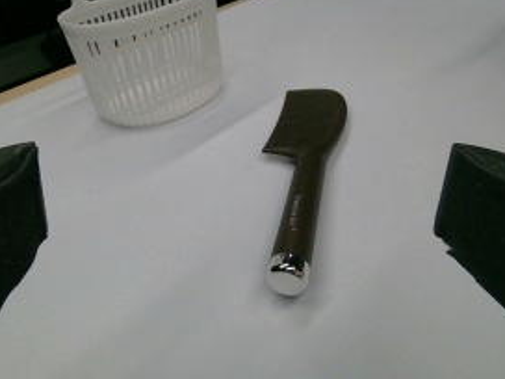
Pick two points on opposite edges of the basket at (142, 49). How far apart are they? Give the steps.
Real size ≈ 12.5 cm
Edge pixels: (65, 36), (216, 22)
Apparent size = sqrt((216 - 65)^2 + (36 - 22)^2) = 152 px
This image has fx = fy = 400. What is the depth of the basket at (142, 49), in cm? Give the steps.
Distance from the camera = focal length * real size / apparent size = 400 * 12.5 / 152 = 32.9 cm
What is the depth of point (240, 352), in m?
0.171
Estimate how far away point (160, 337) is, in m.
0.182
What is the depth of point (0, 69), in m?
1.613
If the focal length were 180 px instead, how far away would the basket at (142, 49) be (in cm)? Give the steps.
Distance from the camera = focal length * real size / apparent size = 180 * 12.5 / 152 = 14.8 cm
